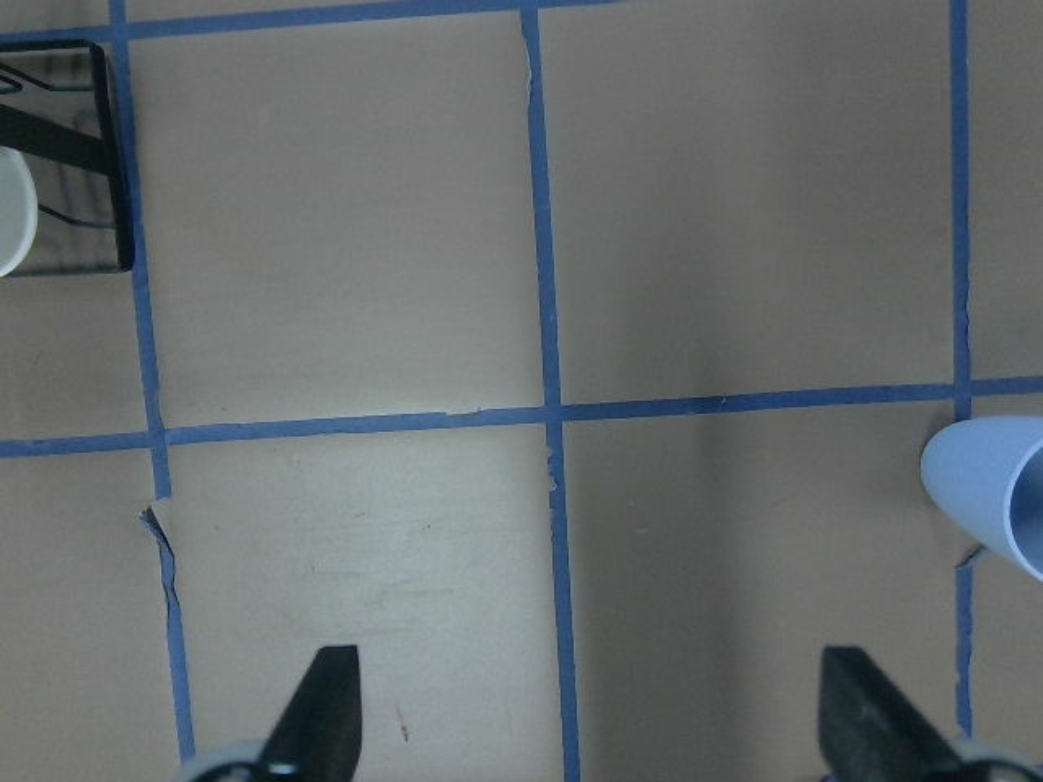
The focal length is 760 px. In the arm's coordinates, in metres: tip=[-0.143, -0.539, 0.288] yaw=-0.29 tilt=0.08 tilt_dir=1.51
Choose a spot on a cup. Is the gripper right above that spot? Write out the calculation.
Cup: at (983, 463)
Where the gripper would land: (560, 473)
Offset right in the image ~ 0.208 m
Offset up in the image ~ 0.011 m
Image right, in the arm's axes = (cos(yaw), sin(yaw)) = (cos(-0.29), sin(-0.29)) = (0.958, -0.286)
Image up, in the arm's axes = (-sin(yaw), cos(yaw)) = (0.286, 0.958)
Move = offset right * image right + offset up * image up = 0.208 * (0.958, -0.286) + 0.011 * (0.286, 0.958) = (0.202, -0.049) m
Goal = tip + move = (-0.143, -0.539) + (0.202, -0.049) = (0.059, -0.588) m
Length of the move = sqrt(0.202**2 + (-0.049)**2) = 0.208 m
Lined up (within 0.02 m)? 0.208 >= 0.02, so no
